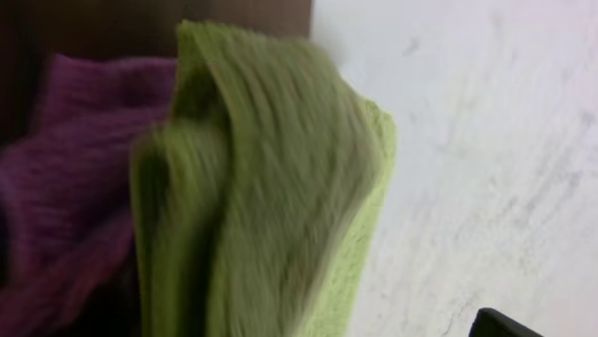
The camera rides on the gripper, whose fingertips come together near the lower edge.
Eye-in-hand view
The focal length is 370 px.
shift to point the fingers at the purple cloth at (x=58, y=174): Left 5.3 centimetres and up 3.9 centimetres.
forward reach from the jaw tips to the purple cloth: 0.7 centimetres.
